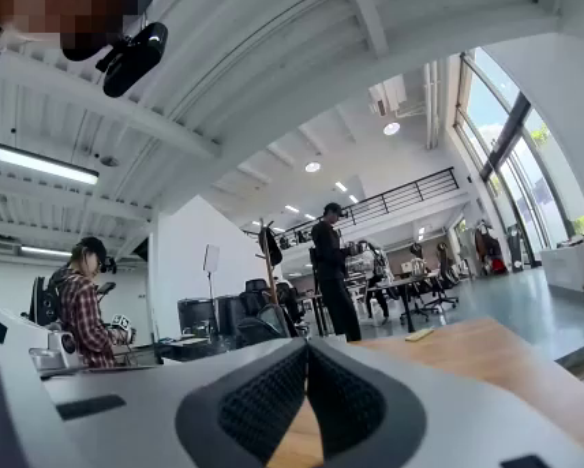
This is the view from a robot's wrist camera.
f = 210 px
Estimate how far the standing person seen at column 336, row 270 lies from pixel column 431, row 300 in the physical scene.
Going straight from pixel column 431, row 300 to the standing person seen at column 336, row 270 covers 2.38 m.
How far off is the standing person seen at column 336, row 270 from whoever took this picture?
The z-distance from the camera to the standing person seen at column 336, row 270 is 2.00 m.
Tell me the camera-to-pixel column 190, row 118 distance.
From the viewpoint of this photo, pixel column 190, row 118 is 1.82 m away.
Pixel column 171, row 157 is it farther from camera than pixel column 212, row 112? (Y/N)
Y
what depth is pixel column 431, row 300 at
From where the picture was taken, pixel column 431, row 300 is about 3.04 m away.
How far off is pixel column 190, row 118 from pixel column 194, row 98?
As the crow flies, pixel column 194, row 98 to pixel column 190, row 118 is 0.26 m.
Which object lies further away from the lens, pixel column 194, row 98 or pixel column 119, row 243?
Of the two, pixel column 194, row 98 and pixel column 119, row 243, the farther is pixel column 119, row 243.
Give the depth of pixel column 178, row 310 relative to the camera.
Pixel column 178, row 310 lies at roughly 2.94 m from the camera.
